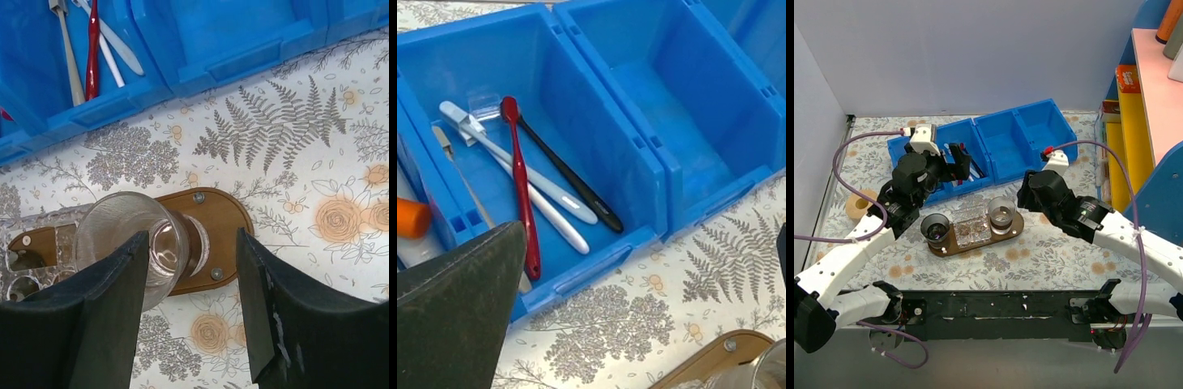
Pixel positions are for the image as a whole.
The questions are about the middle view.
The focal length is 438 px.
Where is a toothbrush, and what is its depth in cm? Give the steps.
Position in the image: (521, 167)
Edges: (508, 96), (535, 279)
Apparent size = √((535 - 508)² + (279 - 96)²) = 185 px
Physical size ≈ 18.2 cm
Distance = focal length · physical size / apparent size = 438 · 18.2 / 185 = 43.1 cm
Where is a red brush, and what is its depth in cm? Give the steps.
Position in the image: (521, 202)
Edges: (508, 96), (535, 279)
Apparent size = √((535 - 508)² + (279 - 96)²) = 185 px
Physical size ≈ 18.2 cm
Distance = focal length · physical size / apparent size = 438 · 18.2 / 185 = 43.1 cm
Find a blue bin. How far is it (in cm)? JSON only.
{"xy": [643, 122], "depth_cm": 37.4}
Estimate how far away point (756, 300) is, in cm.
45.1
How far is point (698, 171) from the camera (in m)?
0.50
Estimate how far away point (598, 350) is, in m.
0.38
